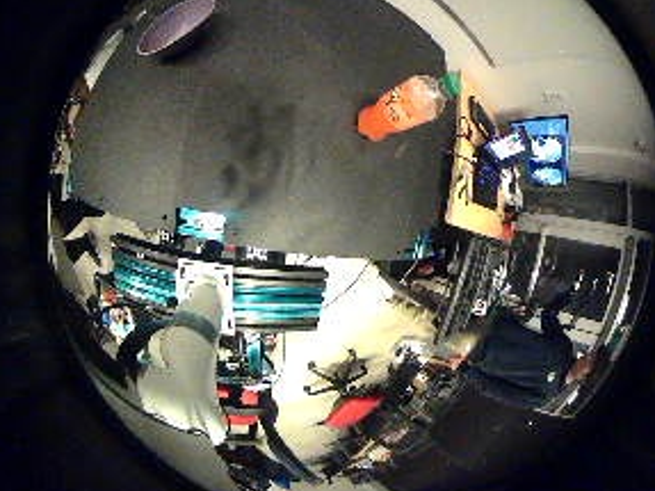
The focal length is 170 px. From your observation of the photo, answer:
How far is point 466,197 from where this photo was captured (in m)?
0.530

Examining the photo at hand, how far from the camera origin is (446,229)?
984 millimetres

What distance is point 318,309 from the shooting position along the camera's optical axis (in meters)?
0.497

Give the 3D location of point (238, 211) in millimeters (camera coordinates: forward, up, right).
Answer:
(279, 53, -157)

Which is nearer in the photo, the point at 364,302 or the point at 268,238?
the point at 268,238

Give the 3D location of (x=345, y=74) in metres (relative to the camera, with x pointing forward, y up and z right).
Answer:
(0.265, 0.389, 0.030)

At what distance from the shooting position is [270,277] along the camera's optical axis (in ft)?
1.456

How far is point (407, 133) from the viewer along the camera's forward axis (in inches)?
13.91

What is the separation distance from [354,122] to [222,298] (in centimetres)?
51.6

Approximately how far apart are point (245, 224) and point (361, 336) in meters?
1.914

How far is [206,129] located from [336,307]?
5.241 feet

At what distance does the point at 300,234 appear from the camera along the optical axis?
32.6 cm

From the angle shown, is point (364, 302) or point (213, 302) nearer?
point (213, 302)

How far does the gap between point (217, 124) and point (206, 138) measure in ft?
0.105

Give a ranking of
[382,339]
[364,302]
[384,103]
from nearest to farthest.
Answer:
[384,103] → [364,302] → [382,339]

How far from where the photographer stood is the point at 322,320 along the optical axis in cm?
157.4

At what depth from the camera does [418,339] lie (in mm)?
2090

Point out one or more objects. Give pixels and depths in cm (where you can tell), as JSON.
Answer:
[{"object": "orange bottle", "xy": [400, 106], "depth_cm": 17.8}, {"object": "dark grey table", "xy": [243, 113], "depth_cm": 23.4}, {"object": "blue screen", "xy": [546, 149]}]
